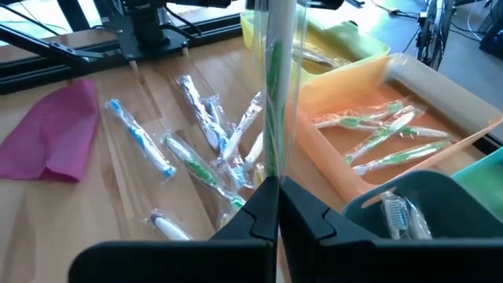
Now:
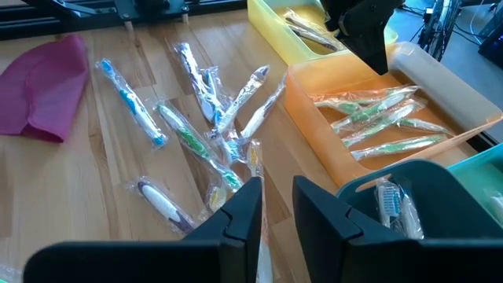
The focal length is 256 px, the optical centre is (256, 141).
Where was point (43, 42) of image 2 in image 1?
[56, 88]
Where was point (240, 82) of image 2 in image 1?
[241, 108]
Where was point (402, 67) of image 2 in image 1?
[398, 77]
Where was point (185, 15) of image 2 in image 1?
[185, 48]
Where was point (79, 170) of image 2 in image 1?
[95, 209]
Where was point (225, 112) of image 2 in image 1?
[229, 138]
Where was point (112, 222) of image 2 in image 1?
hidden
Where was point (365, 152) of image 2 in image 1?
[369, 166]
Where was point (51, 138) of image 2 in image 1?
[67, 179]
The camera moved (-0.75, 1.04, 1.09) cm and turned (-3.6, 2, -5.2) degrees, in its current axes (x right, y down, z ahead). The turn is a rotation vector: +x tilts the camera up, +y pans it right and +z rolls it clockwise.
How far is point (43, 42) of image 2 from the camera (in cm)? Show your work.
In image 1: (56, 88)
Lens distortion: small
Without the rotation = (56, 88) rotated by (3.6, -2, 5.2) degrees = (44, 50)
Shift in y = 50 - 42 = 8 px, too small to triangulate
Depth ~ 41.7 cm
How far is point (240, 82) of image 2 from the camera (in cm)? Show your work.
In image 1: (241, 108)
Lens distortion: small
Without the rotation = (241, 108) rotated by (3.6, -2, 5.2) degrees = (236, 90)
Shift in y = 90 - 82 = 8 px, too small to triangulate
Depth ~ 41.7 cm
